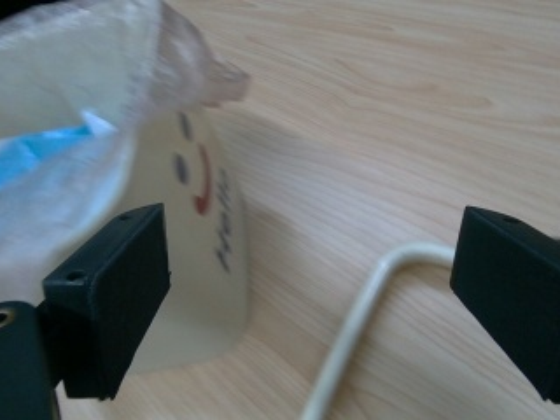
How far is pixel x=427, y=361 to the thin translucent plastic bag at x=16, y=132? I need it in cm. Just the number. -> 27.1
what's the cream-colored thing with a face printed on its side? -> a small bin
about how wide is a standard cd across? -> about 12 centimeters
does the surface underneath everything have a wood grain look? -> yes, it has a light wood grain look.
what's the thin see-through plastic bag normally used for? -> holding trash or other stuff
